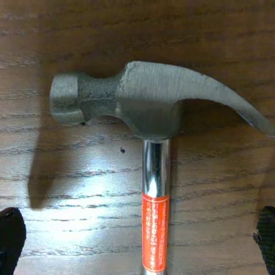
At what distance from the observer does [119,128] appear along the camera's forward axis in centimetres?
9.0

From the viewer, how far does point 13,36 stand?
3.16 inches

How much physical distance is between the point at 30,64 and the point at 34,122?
0.068 feet

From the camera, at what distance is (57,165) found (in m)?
0.096

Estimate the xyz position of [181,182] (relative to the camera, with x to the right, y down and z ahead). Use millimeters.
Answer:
(17, 17, 96)

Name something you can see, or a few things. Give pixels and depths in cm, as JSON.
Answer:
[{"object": "hammer", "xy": [154, 103], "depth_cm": 7.3}]

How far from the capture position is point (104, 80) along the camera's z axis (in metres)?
0.074

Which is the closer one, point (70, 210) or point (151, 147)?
point (151, 147)

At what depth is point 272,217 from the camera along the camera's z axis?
0.086 meters

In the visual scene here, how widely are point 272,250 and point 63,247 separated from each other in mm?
85

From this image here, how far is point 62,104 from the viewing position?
0.073m

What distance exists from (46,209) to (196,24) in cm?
9.1

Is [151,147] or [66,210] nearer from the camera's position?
[151,147]

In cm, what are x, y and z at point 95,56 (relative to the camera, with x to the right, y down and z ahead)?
(-1.4, -2.7, 8.1)

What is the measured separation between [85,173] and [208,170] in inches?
1.85

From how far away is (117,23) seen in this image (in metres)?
0.077

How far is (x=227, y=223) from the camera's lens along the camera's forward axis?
0.334ft
